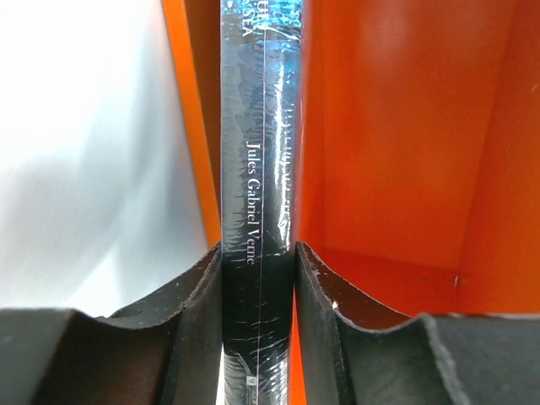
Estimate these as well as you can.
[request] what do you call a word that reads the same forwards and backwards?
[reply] A palindrome
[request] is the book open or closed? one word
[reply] Closed
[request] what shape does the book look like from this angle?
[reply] It looks like a long, narrow rectangular strip.
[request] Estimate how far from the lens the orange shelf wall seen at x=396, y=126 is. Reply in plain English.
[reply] I'd estimate 34.6 cm.
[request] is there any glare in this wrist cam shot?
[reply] Yes, there are bright reflections on the shiny wrapping of the book.
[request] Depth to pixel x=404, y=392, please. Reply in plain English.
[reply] It's 4.2 cm away.
